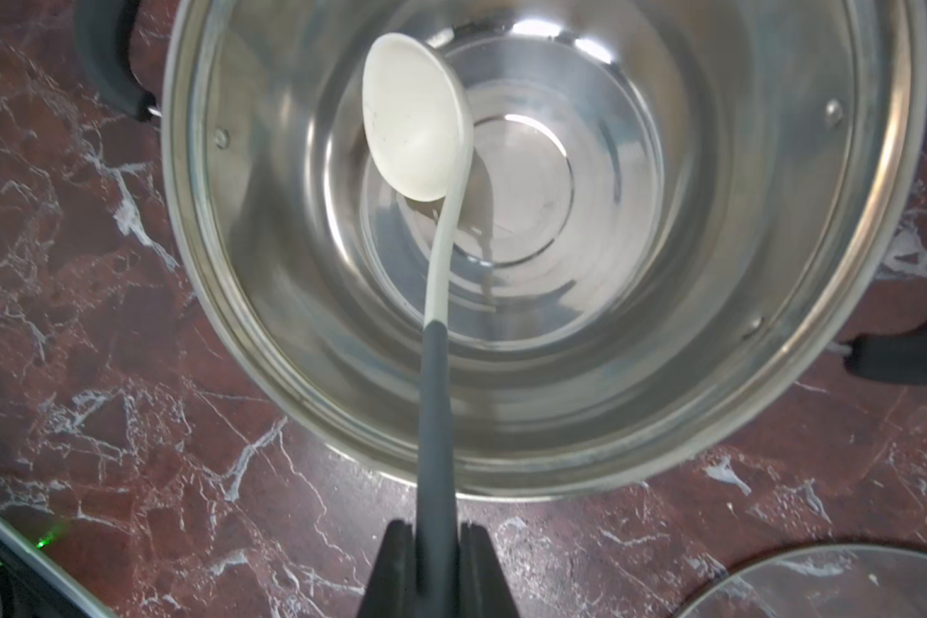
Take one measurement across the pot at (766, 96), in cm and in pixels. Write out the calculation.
Physical span ≈ 24.8 cm
Edge pixels: (170, 215), (898, 215)
Span in pixels = 898 − 170 = 728 px
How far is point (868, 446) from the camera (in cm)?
22.7
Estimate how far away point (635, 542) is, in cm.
24.9
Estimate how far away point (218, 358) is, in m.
0.301
